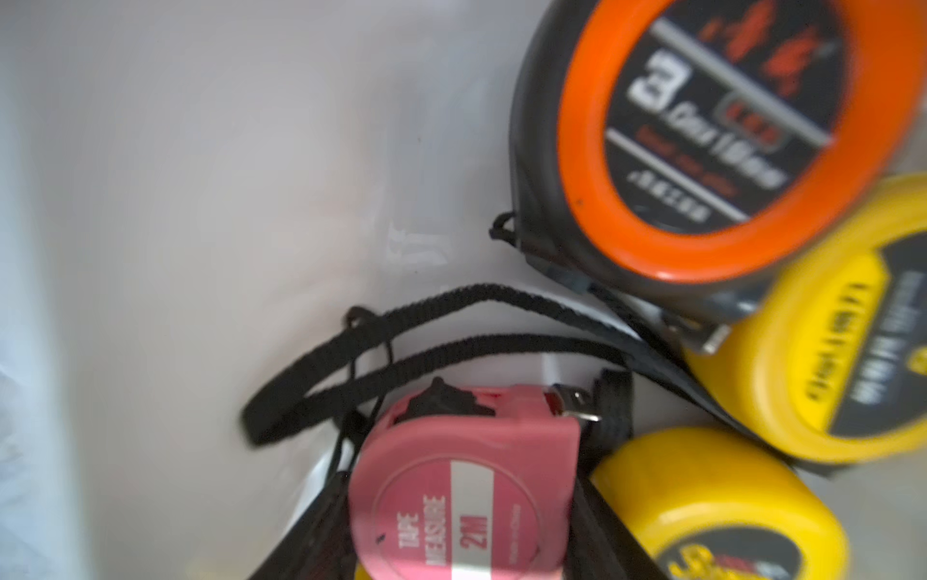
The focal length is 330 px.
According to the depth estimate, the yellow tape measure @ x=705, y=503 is 77 mm from the camera.
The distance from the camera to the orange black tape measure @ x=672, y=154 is 47 mm.
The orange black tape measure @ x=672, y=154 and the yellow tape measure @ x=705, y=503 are 76 mm apart.
